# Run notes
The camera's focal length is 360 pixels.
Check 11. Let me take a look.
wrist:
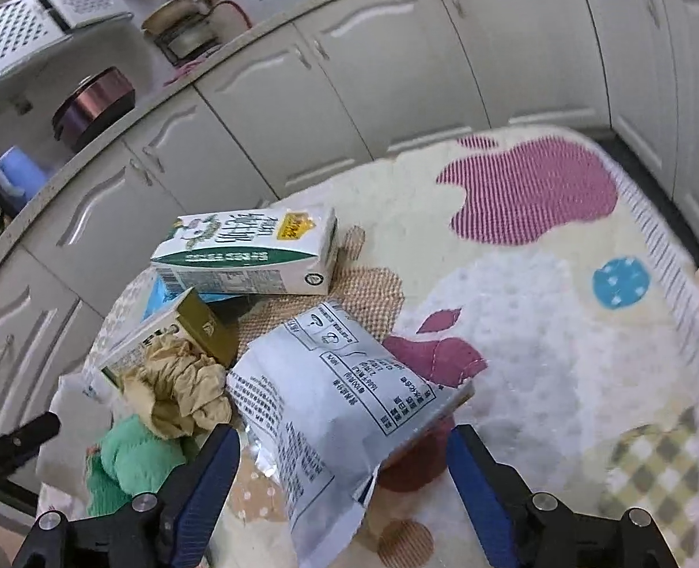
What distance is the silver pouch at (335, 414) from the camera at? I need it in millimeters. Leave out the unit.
109
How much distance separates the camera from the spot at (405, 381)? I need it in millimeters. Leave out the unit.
115
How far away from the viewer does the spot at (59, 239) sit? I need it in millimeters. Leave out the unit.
636
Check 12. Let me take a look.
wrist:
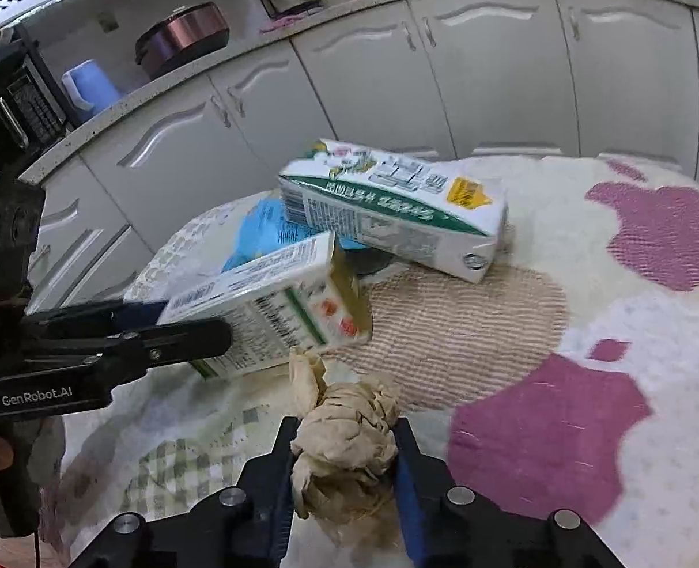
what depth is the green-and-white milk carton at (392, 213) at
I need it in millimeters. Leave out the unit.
166
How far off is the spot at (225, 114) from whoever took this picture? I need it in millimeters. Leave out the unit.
896
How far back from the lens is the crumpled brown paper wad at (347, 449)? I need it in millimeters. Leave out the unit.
88
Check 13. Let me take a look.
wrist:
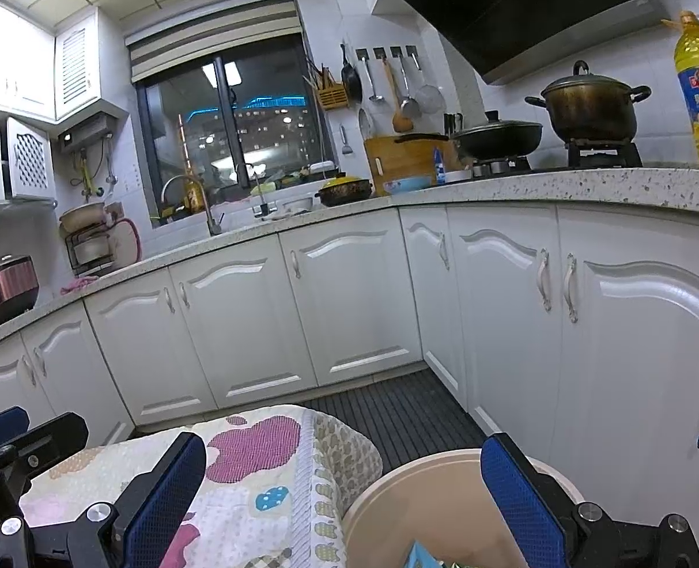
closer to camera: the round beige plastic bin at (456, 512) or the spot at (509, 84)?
round beige plastic bin at (456, 512)
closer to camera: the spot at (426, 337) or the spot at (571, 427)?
spot at (571, 427)
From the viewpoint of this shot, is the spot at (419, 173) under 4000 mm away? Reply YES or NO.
YES
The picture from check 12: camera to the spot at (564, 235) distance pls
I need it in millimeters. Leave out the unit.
182
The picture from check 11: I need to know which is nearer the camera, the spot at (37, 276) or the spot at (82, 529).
spot at (82, 529)
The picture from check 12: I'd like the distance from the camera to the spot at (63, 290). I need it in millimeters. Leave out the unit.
553
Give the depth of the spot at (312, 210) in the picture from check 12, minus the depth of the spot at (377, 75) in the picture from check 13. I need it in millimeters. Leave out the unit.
-1337
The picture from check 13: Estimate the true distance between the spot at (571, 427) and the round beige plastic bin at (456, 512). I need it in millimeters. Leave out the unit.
297
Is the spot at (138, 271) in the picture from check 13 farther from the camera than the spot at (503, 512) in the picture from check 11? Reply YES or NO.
YES
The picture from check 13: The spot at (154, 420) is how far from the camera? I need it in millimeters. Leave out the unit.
1374
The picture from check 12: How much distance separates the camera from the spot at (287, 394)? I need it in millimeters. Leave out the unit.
167
